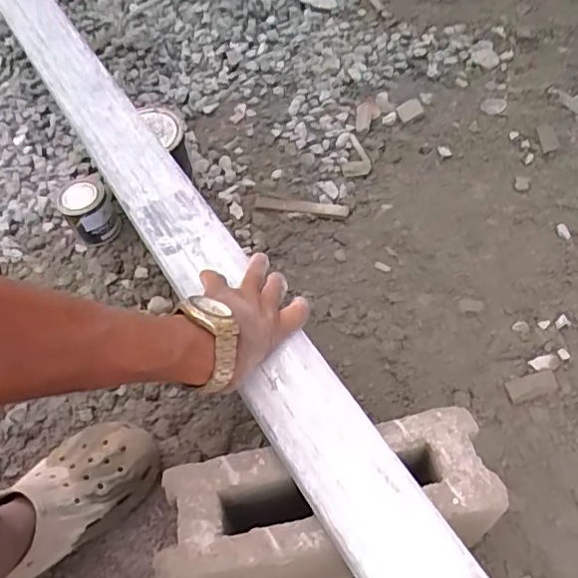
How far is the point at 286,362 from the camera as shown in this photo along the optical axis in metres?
0.53

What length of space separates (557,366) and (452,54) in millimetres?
662

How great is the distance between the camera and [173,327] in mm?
432

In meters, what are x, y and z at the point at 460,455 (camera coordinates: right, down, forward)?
(0.152, 0.148, 0.513)

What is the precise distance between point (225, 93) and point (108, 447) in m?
0.71

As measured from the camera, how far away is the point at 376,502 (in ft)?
1.48

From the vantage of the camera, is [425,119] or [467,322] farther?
[425,119]

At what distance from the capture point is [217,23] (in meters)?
1.18

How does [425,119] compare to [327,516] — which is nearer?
[327,516]

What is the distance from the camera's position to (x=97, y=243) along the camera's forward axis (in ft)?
2.94

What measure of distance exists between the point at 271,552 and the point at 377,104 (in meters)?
0.82

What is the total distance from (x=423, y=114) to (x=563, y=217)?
316 mm

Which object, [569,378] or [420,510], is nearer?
[420,510]

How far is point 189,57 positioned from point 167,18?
13.8 centimetres

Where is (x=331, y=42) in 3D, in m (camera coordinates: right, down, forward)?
(0.089, -0.516, 1.211)

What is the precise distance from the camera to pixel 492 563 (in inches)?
24.52

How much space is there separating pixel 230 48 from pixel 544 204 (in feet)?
2.20

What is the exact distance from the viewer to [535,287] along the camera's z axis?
2.681ft

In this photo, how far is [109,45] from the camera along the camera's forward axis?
1185 millimetres

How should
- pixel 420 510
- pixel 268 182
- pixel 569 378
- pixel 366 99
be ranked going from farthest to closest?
pixel 366 99
pixel 268 182
pixel 569 378
pixel 420 510

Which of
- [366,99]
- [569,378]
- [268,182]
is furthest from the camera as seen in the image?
[366,99]

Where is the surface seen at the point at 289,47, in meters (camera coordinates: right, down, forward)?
(0.001, -0.492, 1.180)

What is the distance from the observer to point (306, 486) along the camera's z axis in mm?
464
